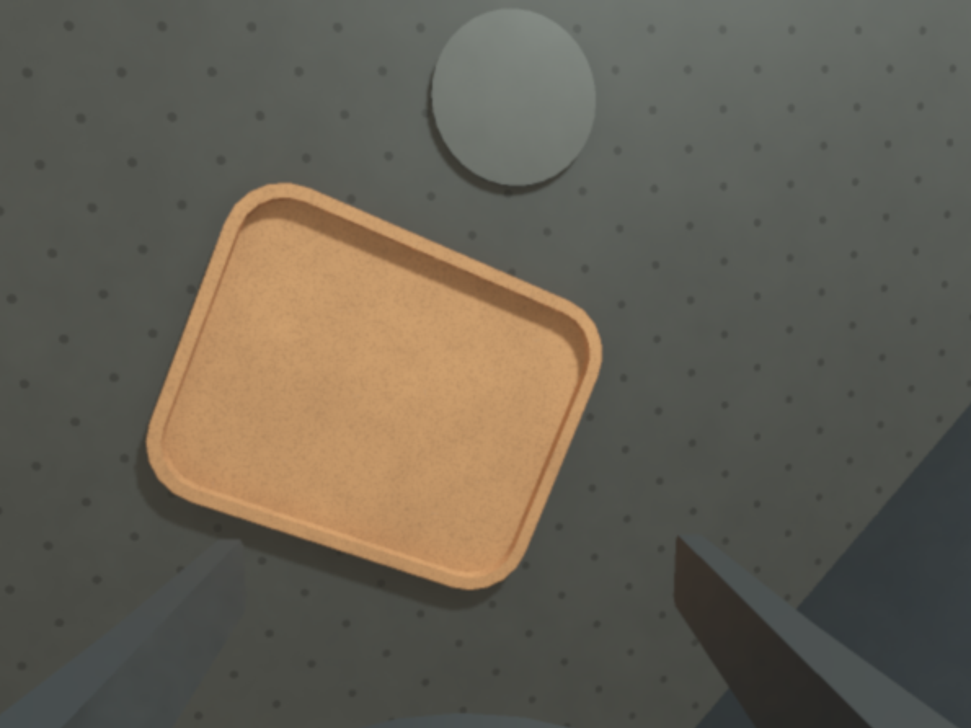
remaining fingertip advance to point column 908, row 149 = 0.290 m
the coaster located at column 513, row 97 lateral side vs the fingertips = right
fingertip aim correction toward the tray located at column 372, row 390 = left 0.048 m / up 0.005 m
point column 908, row 149 lateral offset from jaws = right 0.287 m
point column 694, row 369 fingertip range = 0.302 m
point column 625, row 608 distance from fingertips = 0.307 m
Image-frame vertical shift to point the fingers at the coaster = up
